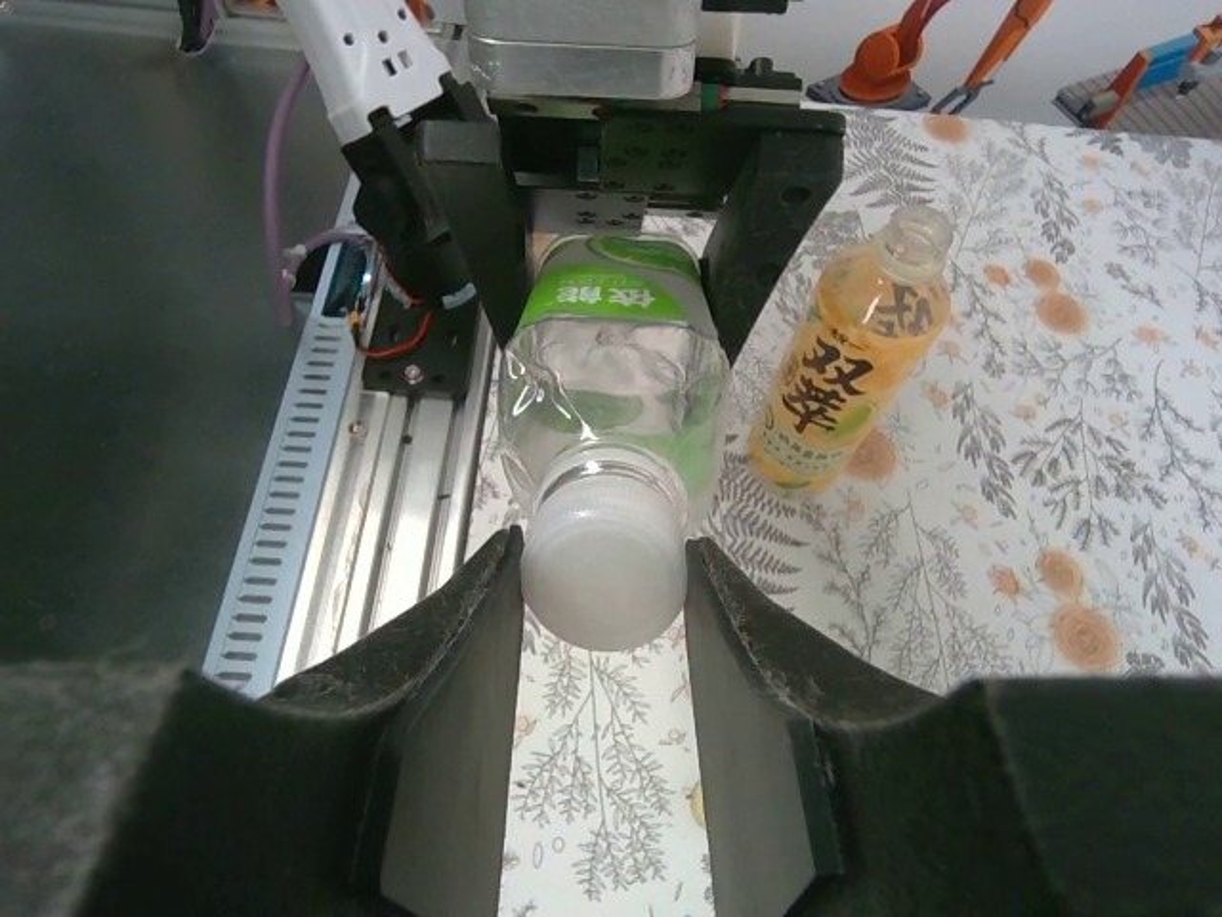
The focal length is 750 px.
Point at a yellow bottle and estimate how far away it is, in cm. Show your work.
Location: (850, 365)
Endpoints: (807, 314), (904, 381)
Size in the image = sqrt((904 - 807)**2 + (381 - 314)**2) = 118 px
Physical size ~ 5.7 cm
Depth = focal length * physical size / size in the image = 750 * 5.7 / 118 = 36.2 cm
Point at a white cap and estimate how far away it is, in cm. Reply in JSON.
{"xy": [602, 545], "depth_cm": 13.8}
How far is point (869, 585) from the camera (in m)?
0.460
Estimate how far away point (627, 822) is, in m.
0.387
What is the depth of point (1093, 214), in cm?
63.6
